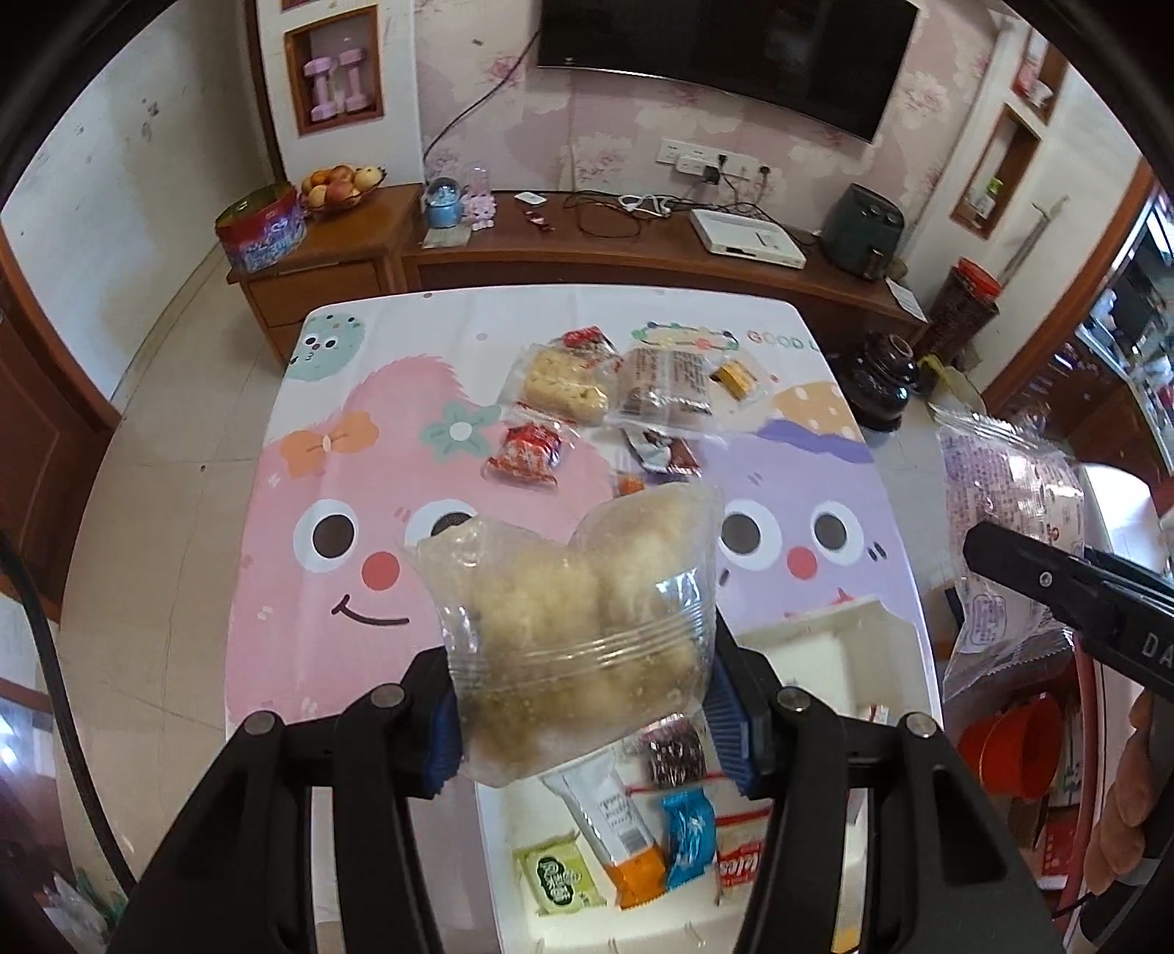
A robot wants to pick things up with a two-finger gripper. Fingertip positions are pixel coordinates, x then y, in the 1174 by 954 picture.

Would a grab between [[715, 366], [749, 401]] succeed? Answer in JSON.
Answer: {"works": true}

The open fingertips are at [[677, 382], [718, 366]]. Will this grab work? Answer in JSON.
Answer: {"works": false, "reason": "slips"}

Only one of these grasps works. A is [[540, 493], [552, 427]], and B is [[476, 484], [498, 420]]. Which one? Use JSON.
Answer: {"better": "A", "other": "slips"}

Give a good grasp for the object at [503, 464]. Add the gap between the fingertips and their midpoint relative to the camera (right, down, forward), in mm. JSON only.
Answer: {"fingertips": [[479, 458], [572, 454]], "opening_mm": 82, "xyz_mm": [-51, -37, 394]}

